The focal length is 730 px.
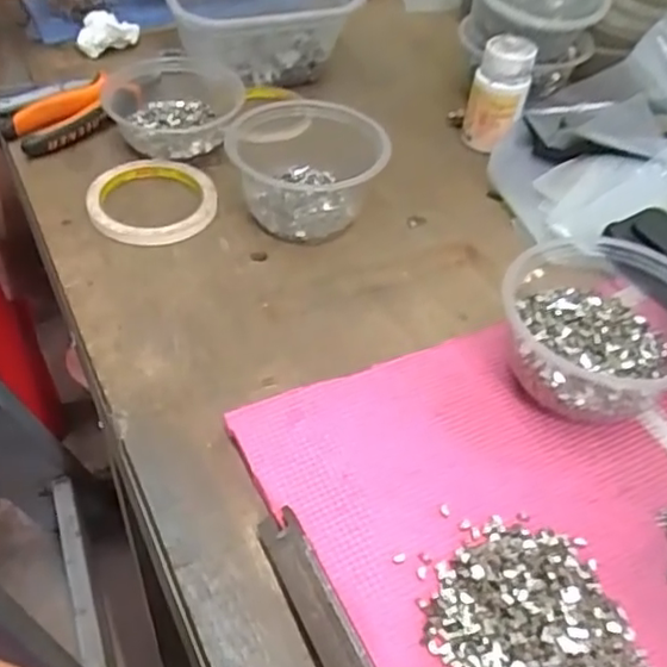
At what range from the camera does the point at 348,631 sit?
12.80 inches

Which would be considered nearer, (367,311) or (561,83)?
(367,311)

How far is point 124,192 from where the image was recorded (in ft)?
1.842

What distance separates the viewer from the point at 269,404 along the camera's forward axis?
42.0 centimetres

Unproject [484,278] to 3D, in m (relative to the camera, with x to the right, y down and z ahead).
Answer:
(0.106, -0.039, 0.537)

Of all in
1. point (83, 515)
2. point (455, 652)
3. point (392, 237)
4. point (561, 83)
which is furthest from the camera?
point (83, 515)

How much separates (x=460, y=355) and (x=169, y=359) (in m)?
0.183

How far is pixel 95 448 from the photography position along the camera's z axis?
122.0 cm

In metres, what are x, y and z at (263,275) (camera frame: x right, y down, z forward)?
(-0.050, -0.041, 0.520)

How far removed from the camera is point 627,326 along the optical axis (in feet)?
1.484

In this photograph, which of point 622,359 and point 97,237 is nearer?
point 622,359

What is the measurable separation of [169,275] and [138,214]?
0.065 metres

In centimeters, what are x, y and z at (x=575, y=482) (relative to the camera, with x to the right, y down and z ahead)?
(13.1, 8.2, 40.9)

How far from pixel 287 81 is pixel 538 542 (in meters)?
0.493

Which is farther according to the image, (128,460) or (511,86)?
(511,86)

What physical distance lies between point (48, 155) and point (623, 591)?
51.2cm

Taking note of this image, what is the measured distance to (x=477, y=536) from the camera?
0.377 meters

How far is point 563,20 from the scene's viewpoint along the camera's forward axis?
621 mm

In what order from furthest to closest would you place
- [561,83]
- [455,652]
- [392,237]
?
[561,83] → [392,237] → [455,652]

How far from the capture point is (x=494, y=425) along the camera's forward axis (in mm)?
432

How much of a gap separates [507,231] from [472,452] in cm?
22.3

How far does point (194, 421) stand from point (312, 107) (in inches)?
10.74

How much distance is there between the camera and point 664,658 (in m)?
0.343
